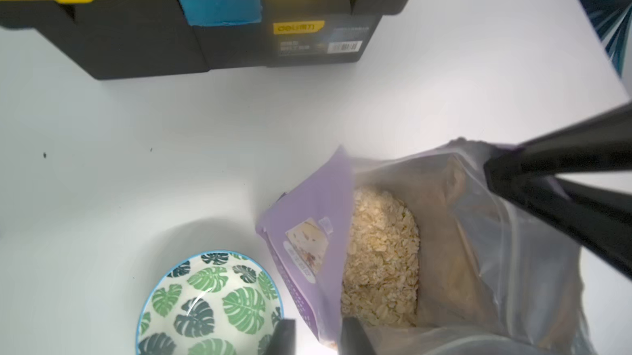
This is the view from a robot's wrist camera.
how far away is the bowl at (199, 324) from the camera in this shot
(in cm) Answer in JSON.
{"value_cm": 27.2}

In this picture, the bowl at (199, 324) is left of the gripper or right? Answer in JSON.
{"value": "left"}

